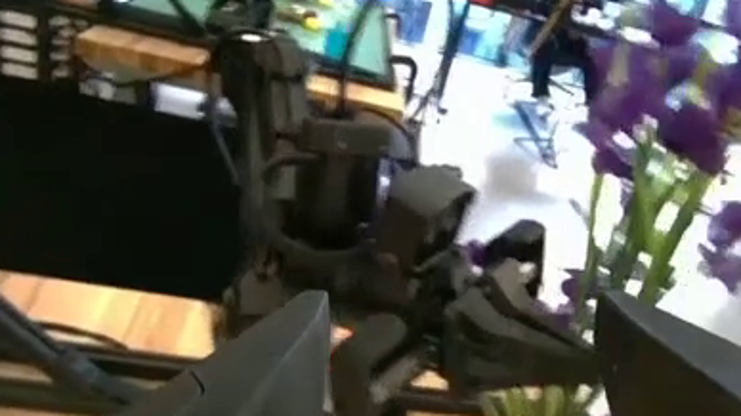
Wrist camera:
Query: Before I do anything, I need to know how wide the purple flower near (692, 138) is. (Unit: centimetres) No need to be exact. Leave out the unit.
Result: 2
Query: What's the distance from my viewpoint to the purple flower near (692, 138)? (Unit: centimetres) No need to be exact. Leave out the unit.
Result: 23
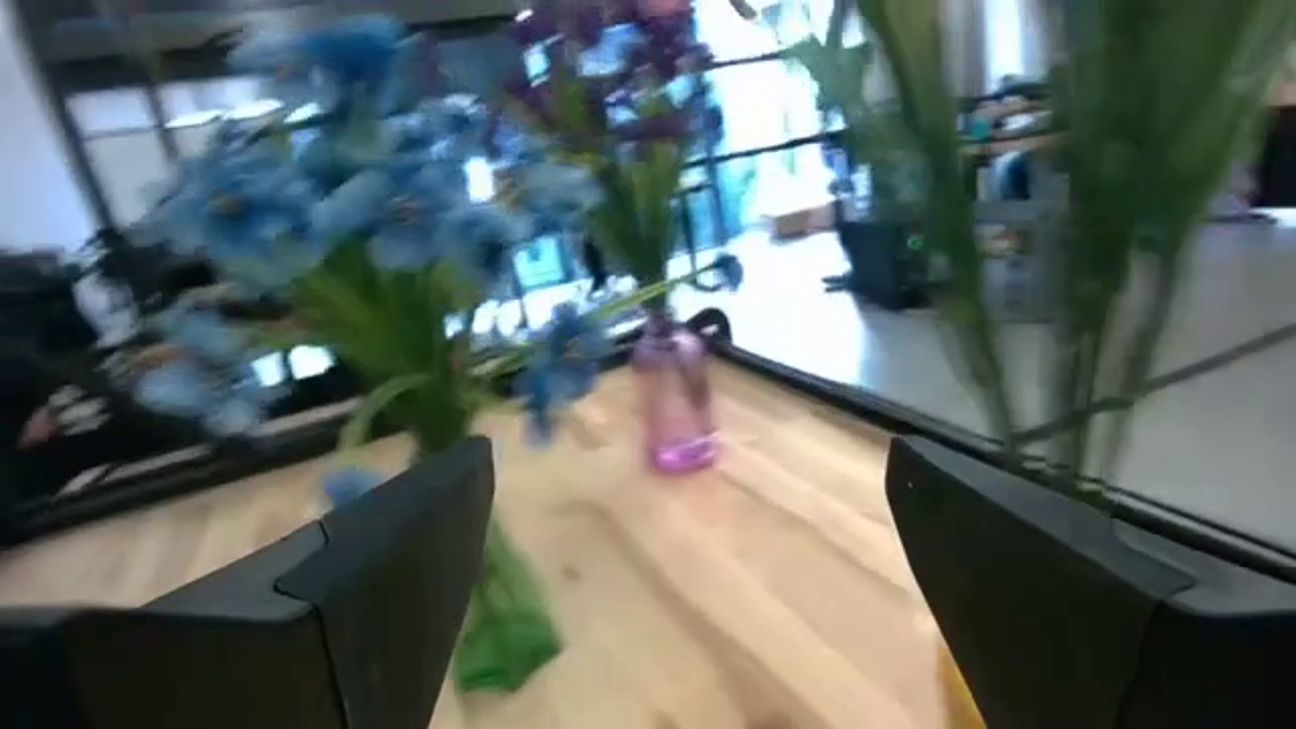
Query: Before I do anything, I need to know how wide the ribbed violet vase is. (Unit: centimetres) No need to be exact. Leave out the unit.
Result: 6
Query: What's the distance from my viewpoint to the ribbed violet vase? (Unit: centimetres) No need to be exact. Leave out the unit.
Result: 51
